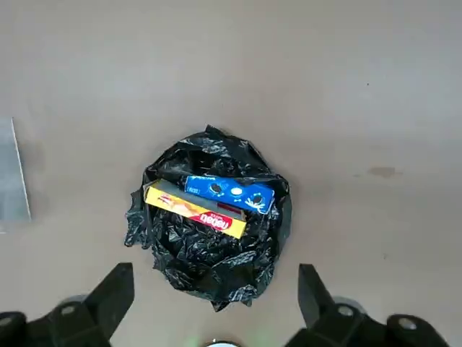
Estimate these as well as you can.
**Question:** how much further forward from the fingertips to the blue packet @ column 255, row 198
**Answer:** Roughly 16.0 inches ahead of the tips.

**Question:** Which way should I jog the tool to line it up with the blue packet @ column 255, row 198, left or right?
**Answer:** Right, no doubt.

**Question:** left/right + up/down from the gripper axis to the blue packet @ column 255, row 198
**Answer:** The gripper should go 1.9 inches to the right and 1.7 inches down.

